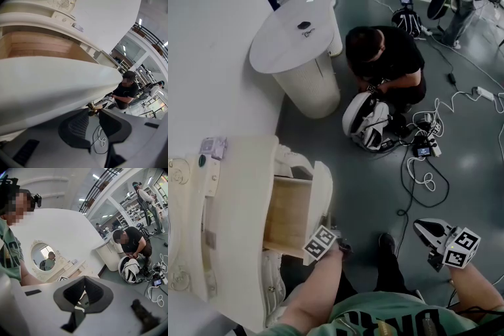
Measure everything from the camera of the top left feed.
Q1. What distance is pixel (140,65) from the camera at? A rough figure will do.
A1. It's about 1.78 m away.

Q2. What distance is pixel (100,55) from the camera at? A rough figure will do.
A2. It's about 0.78 m away.

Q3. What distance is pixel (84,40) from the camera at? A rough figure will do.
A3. It's about 0.19 m away.

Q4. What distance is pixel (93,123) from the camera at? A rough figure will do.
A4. It's about 0.71 m away.

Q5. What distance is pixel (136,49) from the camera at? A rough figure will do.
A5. It's about 2.24 m away.

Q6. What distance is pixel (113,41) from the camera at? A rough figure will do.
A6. It's about 0.94 m away.

